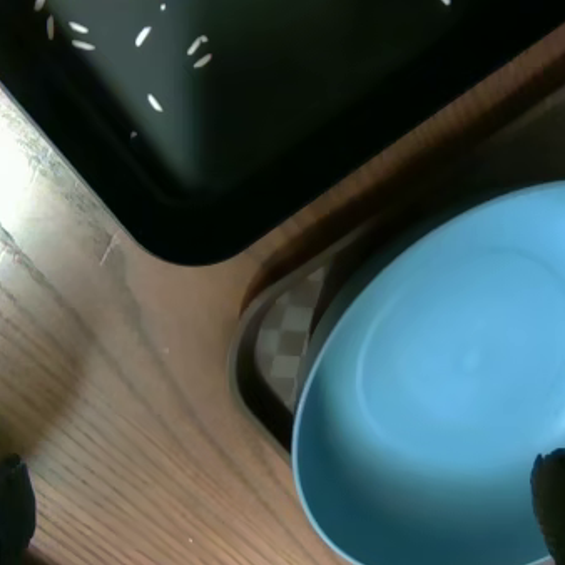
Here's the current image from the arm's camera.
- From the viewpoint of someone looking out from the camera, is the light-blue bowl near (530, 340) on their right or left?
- right
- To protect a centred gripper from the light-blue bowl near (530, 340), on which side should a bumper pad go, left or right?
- right
